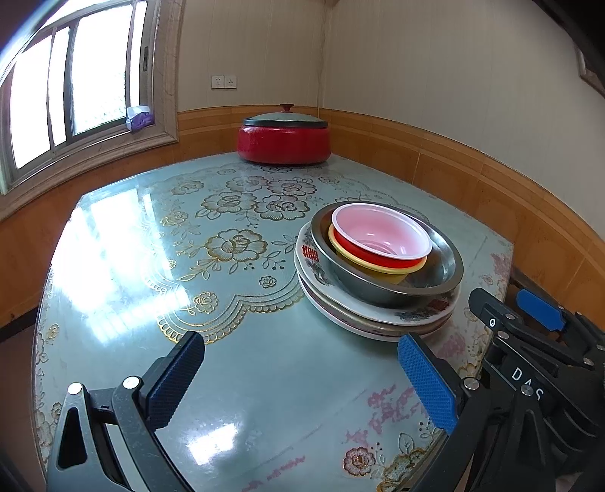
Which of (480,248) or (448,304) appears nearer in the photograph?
(448,304)

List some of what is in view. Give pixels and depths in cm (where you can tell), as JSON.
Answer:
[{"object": "steel bowl", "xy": [435, 271], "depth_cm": 24.7}, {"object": "floral glass-topped table", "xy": [245, 379]}, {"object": "grey lid", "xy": [285, 117], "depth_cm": 66.3}, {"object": "yellow bowl", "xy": [381, 270], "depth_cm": 21.6}]

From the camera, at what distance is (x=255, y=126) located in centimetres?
65.3

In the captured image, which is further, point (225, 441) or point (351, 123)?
point (351, 123)

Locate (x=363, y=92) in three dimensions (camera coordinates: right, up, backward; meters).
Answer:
(0.447, 1.223, -1.305)

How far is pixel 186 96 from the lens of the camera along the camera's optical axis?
3.397 ft

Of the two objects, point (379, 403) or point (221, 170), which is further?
point (221, 170)

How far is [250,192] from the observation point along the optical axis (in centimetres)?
51.2

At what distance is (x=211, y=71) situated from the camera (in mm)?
1023

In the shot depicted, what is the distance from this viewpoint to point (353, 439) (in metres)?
0.15

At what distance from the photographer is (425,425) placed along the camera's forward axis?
0.15 m

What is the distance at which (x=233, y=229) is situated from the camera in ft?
1.26

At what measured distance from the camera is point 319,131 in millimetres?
690

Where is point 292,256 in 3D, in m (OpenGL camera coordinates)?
(-0.012, 0.010, -0.335)

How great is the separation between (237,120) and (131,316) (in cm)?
154.6

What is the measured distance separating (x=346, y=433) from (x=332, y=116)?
1.99 m

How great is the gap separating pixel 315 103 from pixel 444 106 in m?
1.08

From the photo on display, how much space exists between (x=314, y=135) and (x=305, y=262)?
613mm
